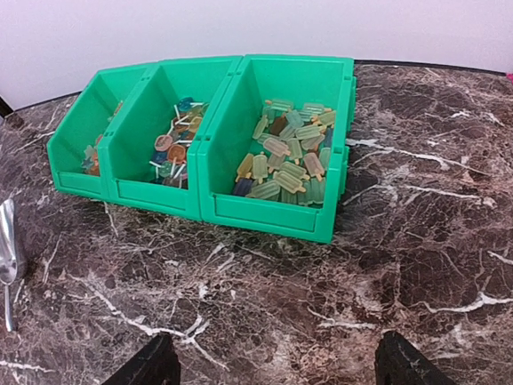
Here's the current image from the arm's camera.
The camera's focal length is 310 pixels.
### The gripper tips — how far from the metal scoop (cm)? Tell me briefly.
Straight-line range from the fingertips to the metal scoop: 40 centimetres.

